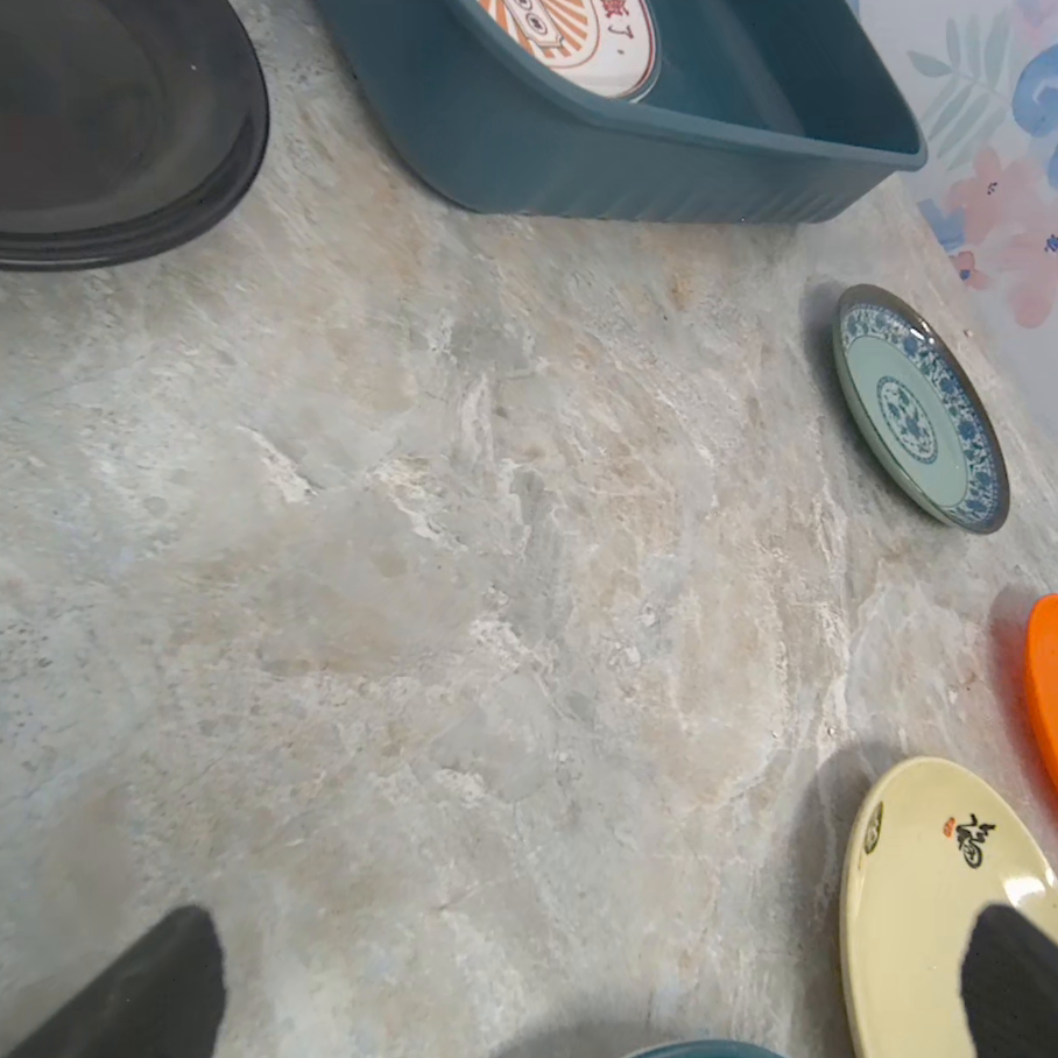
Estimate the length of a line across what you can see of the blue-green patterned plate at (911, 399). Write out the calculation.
Actual size ≈ 15.0 cm
Edges: (844, 294), (994, 530)
Size in pixels = sqrt((994 - 844)^2 + (530 - 294)^2) = 280 px
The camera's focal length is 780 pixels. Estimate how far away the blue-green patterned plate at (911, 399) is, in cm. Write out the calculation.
Depth = focal length * actual size / size in pixels = 780 * 15.0 / 280 = 41.8 cm
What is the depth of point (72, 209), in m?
0.193
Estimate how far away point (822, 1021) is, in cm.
24.2
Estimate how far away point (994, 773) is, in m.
0.358
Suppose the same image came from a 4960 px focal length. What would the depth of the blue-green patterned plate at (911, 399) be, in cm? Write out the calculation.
Depth = focal length * actual size / size in pixels = 4960 * 15.0 / 280 = 265.7 cm
